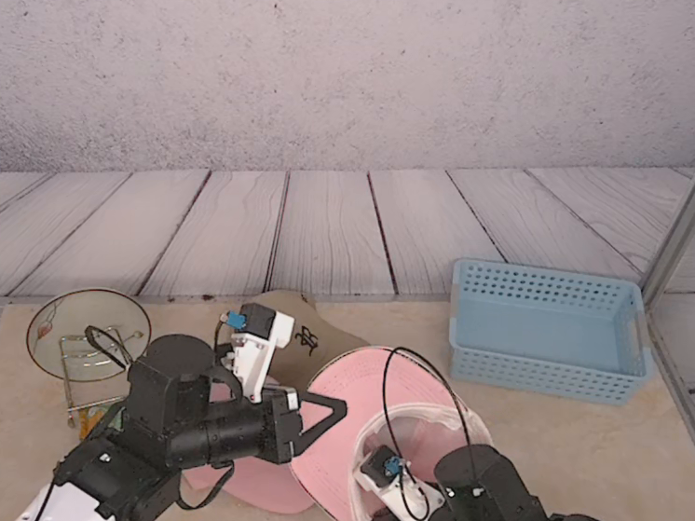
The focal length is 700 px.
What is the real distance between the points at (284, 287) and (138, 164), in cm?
34.1
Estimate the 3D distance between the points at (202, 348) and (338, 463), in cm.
20.4
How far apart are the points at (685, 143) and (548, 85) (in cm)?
24.7
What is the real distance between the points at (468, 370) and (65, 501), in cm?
72.7
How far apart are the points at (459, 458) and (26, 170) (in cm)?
79.4
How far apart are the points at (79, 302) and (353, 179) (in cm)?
45.2
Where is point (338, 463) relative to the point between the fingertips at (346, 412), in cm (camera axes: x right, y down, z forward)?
-0.7, 5.1, 0.1
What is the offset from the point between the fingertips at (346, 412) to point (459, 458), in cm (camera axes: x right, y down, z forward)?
9.7, 3.6, -6.5
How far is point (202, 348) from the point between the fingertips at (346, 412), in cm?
18.5
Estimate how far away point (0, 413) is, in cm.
109.2
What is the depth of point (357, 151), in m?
1.05
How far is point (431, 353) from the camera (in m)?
1.15
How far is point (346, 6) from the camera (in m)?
0.90
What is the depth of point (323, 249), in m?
1.18
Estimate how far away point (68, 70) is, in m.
0.96
